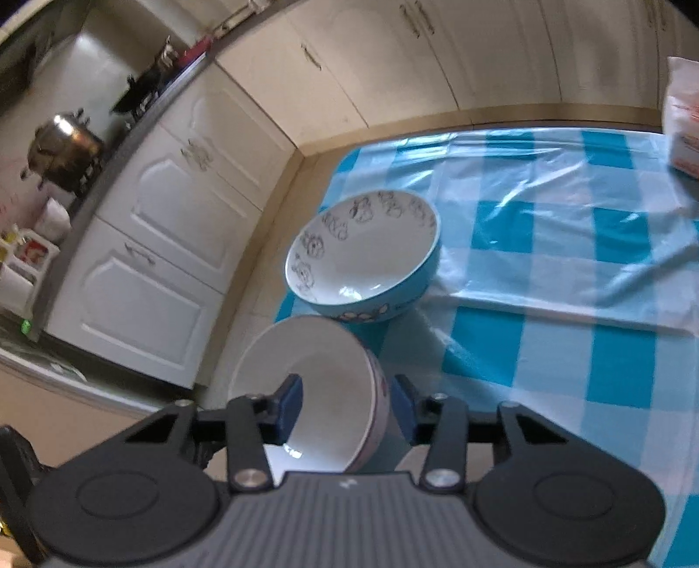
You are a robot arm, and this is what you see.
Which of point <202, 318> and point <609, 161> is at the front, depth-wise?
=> point <609, 161>
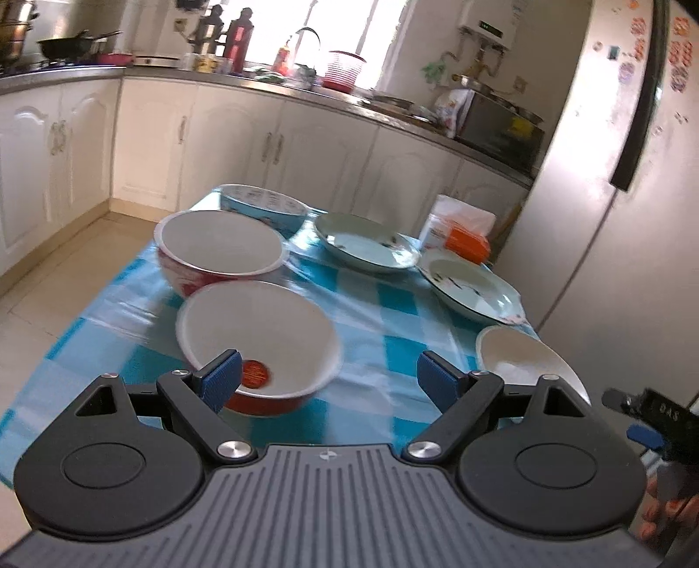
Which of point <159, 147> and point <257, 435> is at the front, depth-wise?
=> point <257, 435>
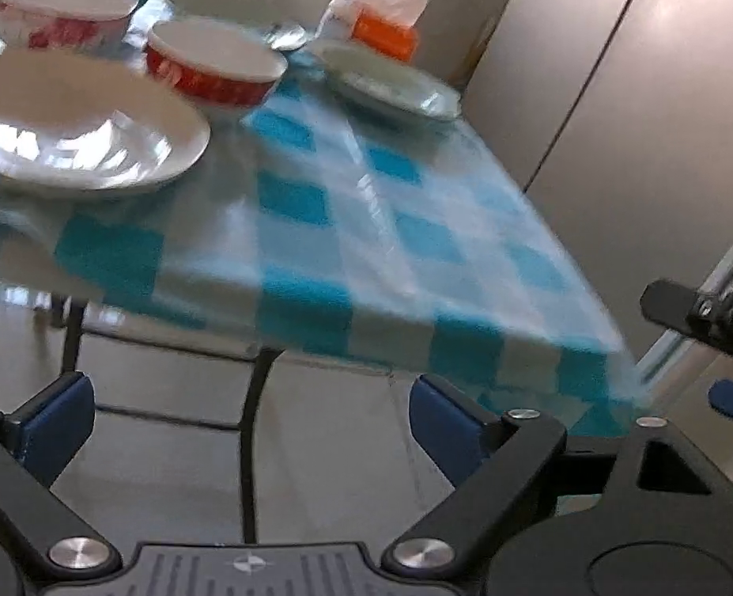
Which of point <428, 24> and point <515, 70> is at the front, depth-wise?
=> point <515, 70>
